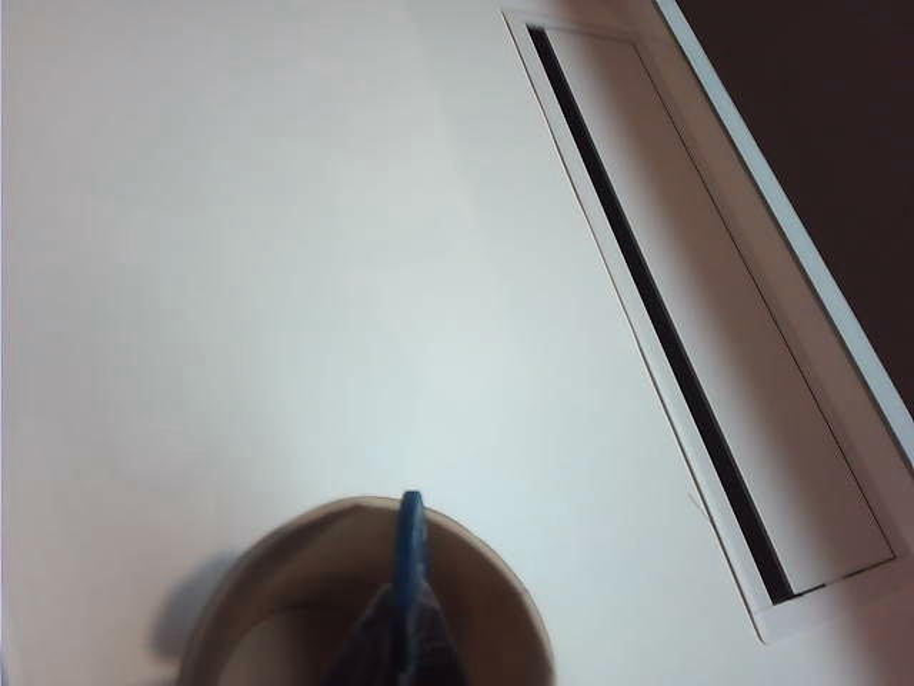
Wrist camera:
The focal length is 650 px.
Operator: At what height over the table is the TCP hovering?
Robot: 0.138 meters
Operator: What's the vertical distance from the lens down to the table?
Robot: 0.235 meters
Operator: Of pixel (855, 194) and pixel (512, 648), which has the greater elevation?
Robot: pixel (512, 648)
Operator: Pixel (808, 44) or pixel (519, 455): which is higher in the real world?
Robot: pixel (808, 44)
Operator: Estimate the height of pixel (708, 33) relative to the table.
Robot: 0.036 meters
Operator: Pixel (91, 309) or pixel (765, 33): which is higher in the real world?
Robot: pixel (765, 33)
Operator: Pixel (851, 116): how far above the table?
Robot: 0.084 meters
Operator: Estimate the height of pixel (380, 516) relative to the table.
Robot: 0.089 meters
